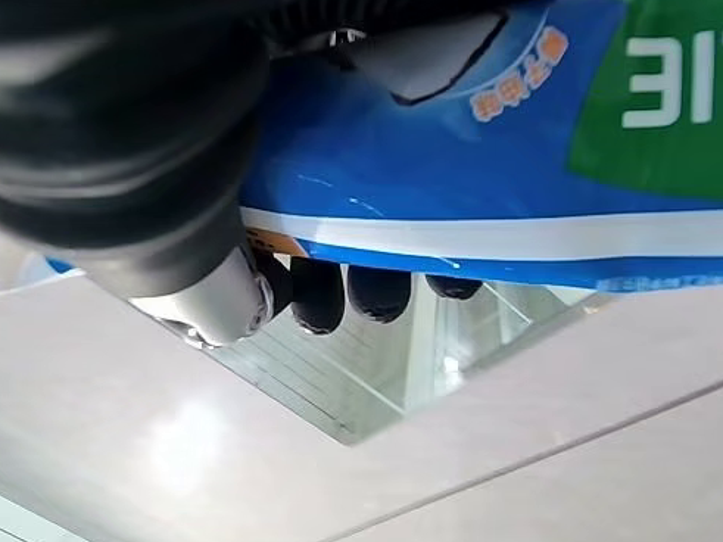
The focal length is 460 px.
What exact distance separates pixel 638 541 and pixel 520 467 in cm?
27.0

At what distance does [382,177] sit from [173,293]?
0.166 feet

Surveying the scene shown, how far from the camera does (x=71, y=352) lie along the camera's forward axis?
2.493 ft

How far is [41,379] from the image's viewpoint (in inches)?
32.02

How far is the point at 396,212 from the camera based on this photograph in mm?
99

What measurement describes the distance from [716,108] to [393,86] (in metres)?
0.056

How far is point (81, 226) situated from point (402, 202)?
60mm

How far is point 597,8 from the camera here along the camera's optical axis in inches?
3.29

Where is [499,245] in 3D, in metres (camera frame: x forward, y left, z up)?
(0.093, -0.027, 0.005)

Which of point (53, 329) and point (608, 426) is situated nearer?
point (608, 426)

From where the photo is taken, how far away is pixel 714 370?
56.8 centimetres

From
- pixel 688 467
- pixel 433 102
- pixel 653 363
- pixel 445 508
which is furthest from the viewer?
pixel 445 508

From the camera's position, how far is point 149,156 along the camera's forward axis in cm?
6.6

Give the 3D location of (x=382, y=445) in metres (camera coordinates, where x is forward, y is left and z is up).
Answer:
(0.764, -0.034, -0.288)

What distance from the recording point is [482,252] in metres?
0.094

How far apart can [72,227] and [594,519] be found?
3.047 feet

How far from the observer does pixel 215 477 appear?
2.973 feet

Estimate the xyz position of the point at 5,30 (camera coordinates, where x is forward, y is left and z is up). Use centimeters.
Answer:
(4.9, 3.9, 2.6)

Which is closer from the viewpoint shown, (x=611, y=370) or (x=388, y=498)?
(x=611, y=370)

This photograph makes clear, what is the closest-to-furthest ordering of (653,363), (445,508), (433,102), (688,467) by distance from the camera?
(433,102)
(653,363)
(688,467)
(445,508)

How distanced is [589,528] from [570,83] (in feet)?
3.022

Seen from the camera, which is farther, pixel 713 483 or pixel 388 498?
pixel 388 498

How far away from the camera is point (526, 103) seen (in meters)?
0.088
